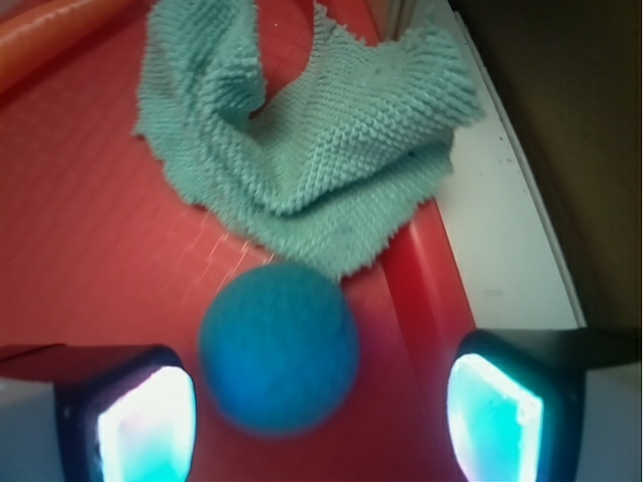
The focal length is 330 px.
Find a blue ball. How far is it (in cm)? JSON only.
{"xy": [278, 347], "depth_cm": 7.0}
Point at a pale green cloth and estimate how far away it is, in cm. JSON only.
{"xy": [302, 132], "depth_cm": 9.3}
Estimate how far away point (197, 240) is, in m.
0.110
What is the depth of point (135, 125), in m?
0.114
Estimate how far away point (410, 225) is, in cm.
9.3
